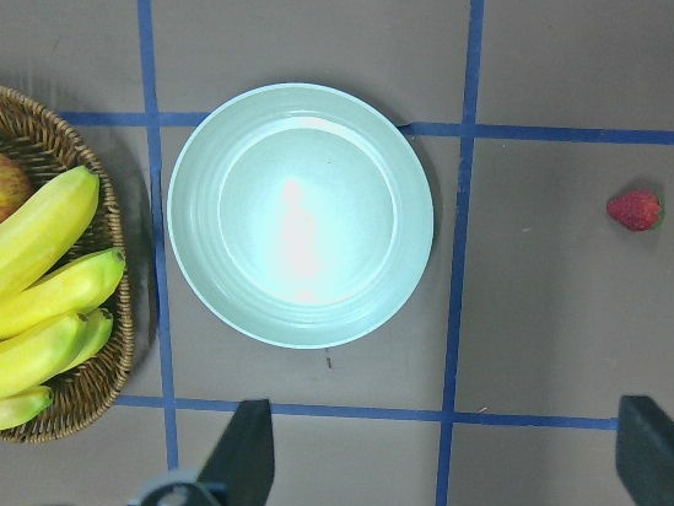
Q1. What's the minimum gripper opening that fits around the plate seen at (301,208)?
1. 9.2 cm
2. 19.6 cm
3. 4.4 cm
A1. 2

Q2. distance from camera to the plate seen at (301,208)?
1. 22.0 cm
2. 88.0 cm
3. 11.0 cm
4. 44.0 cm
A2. 4

